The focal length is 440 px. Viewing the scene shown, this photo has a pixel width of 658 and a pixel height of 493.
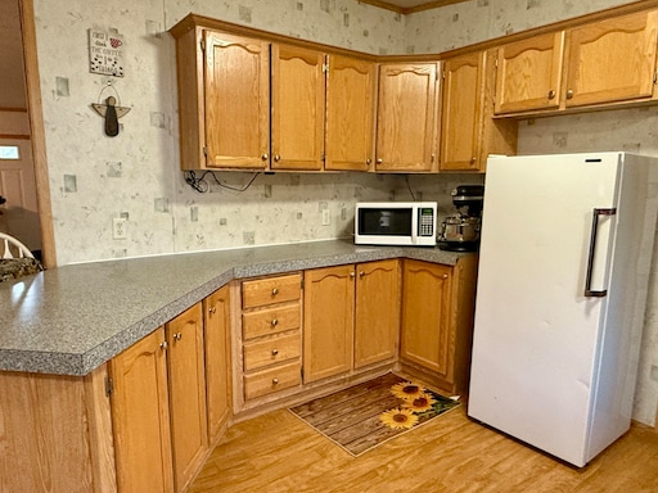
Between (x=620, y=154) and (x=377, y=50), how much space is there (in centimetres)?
206

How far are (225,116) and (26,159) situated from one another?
6.12 metres

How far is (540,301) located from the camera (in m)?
2.22

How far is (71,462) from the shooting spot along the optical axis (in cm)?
123

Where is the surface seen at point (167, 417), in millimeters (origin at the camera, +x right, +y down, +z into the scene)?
(-621, 659, 1646)

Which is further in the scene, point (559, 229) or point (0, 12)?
point (0, 12)

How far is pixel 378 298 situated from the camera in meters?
2.93

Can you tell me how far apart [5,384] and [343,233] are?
8.23 ft

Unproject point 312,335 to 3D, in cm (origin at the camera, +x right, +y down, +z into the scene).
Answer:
(-10, 55, 267)

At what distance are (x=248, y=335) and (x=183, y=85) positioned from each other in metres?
1.46

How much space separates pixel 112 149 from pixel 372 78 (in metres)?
1.73

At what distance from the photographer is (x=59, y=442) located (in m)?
1.22

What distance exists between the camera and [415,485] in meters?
2.02

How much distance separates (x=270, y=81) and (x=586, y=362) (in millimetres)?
2191

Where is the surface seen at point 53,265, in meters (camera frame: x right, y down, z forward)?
(-1.44, 0.10, 2.21)

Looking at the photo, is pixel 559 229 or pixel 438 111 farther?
pixel 438 111

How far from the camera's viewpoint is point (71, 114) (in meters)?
2.20

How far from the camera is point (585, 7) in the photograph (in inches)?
105

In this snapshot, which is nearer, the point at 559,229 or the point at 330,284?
the point at 559,229

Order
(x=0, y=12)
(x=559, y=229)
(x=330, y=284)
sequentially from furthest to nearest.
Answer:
(x=0, y=12), (x=330, y=284), (x=559, y=229)

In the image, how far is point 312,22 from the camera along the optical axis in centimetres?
305

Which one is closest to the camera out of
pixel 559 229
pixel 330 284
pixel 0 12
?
pixel 559 229

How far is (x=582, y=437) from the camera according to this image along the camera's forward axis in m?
2.12
